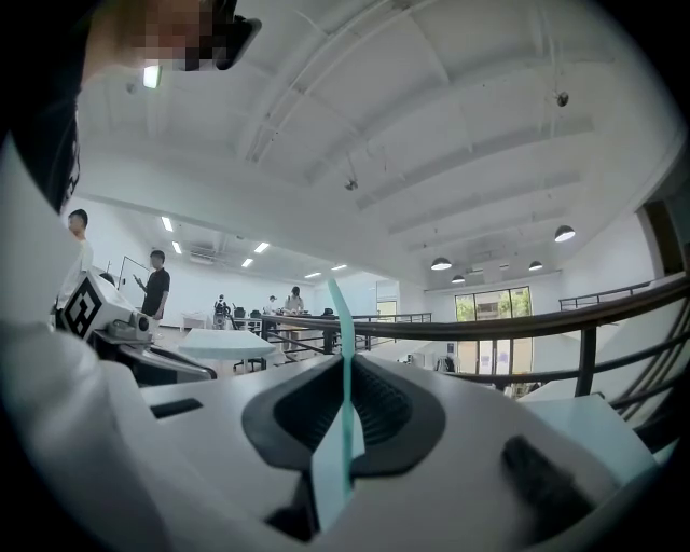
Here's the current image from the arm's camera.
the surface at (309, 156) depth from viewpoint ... 2.51 m
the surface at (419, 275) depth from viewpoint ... 6.65 m
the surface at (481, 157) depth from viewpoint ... 2.11 m
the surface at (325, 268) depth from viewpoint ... 5.81 m
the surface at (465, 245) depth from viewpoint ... 5.13 m
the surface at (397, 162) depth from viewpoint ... 2.76 m
